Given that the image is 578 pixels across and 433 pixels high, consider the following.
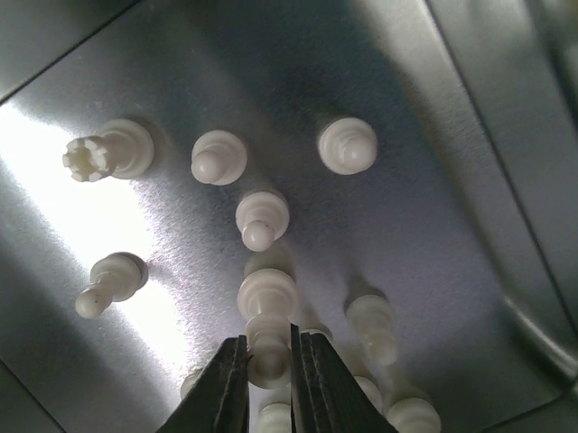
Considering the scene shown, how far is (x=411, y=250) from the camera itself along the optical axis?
0.130 m

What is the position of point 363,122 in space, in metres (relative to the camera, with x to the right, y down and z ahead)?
(0.021, -0.027, 0.113)

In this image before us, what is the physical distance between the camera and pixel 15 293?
0.130 meters

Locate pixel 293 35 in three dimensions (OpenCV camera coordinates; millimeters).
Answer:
(1, -52, 111)

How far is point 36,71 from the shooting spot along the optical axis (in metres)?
0.112

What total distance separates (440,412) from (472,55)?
125 mm

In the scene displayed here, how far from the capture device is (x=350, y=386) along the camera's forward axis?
0.065m

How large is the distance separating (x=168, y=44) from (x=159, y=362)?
107 mm

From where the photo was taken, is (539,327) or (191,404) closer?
(191,404)

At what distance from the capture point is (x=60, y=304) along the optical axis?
0.131 m

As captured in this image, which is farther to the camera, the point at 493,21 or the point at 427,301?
the point at 427,301

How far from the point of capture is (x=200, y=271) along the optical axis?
12.8cm

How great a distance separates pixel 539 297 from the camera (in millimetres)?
136

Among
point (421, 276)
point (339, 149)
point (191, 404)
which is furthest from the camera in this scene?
point (421, 276)

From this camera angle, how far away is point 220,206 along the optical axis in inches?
4.82

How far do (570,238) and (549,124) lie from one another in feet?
0.127

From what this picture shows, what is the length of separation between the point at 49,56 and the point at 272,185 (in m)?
0.077

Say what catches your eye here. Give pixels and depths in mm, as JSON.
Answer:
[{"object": "tin", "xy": [29, 217], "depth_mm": 123}]
